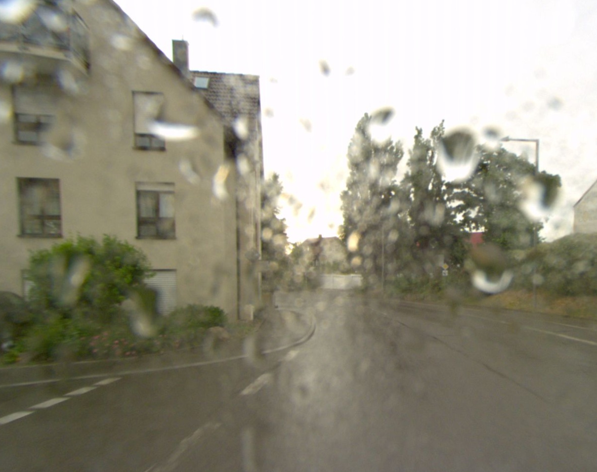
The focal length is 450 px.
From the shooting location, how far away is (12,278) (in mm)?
15160

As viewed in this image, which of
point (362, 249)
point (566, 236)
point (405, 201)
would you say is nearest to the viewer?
point (566, 236)

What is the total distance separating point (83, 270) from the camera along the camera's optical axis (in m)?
12.1

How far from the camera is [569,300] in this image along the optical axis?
18.5 m

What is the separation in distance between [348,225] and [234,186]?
40.1m

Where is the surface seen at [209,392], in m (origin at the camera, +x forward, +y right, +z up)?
(7.50, -1.38, -2.58)

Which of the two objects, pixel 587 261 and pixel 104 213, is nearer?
pixel 104 213

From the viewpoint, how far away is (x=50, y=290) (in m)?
11.7

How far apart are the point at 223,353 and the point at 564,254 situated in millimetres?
16007

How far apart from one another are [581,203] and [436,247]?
70.1ft

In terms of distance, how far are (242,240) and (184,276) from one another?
4085 millimetres

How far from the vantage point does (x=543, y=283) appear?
2224 cm

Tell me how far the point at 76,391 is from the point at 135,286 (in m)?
4.77

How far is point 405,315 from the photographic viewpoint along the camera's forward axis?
23.1 meters

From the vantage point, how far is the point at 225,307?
1520 centimetres

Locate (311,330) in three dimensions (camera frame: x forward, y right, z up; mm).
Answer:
(16183, 596, -3439)

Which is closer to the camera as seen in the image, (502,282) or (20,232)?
(20,232)

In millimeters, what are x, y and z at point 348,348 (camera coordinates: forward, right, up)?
(11643, 1402, -2983)

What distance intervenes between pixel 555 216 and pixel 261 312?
1127 inches

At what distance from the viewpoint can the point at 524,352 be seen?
9.39 m

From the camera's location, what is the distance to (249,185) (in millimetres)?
19027

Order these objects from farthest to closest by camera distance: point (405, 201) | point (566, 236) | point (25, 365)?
point (405, 201) > point (566, 236) > point (25, 365)

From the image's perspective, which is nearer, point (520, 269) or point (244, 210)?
point (244, 210)
